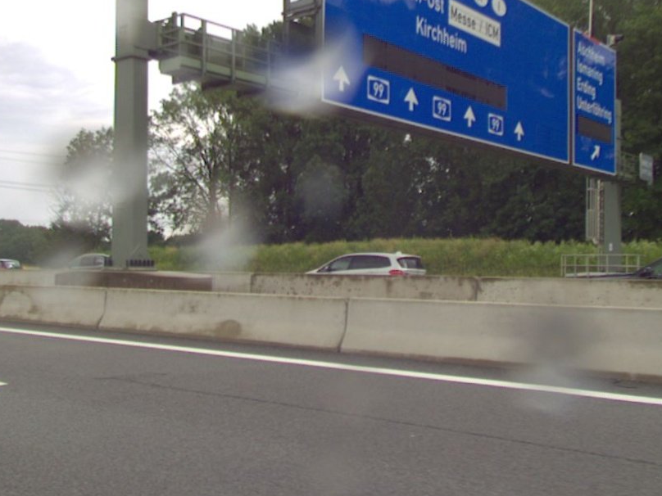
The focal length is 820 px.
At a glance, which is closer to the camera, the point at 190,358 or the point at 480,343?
the point at 480,343

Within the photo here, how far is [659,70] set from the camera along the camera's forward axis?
68.7m

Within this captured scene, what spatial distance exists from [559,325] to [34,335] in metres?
9.89

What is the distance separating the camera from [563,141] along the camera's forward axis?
3393 cm

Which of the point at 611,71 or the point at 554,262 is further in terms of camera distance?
the point at 554,262

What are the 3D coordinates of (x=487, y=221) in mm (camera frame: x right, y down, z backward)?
(14395, -2390, -76904)

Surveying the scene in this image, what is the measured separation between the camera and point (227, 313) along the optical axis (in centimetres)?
1383

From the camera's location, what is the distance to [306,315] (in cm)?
1282

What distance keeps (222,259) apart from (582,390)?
61.5 m

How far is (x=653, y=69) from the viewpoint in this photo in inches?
2711

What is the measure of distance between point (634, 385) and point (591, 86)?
29.2 meters

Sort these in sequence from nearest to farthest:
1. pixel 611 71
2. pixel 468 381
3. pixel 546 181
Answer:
pixel 468 381 < pixel 611 71 < pixel 546 181

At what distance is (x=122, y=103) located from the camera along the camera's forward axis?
18.8m

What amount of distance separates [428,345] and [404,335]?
1.51ft

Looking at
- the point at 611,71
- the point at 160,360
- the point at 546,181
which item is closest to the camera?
the point at 160,360

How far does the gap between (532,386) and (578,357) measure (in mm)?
1063

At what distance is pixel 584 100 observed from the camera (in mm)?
35703

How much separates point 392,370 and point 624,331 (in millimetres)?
2853

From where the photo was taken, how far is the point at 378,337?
11.9 metres

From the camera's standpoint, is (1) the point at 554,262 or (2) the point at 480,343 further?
(1) the point at 554,262

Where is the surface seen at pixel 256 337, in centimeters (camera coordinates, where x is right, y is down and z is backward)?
(-122, 142, -1326)

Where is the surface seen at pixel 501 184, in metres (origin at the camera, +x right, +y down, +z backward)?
(15.52, -5.64, -75.83)

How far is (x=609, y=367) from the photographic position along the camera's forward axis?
974 cm
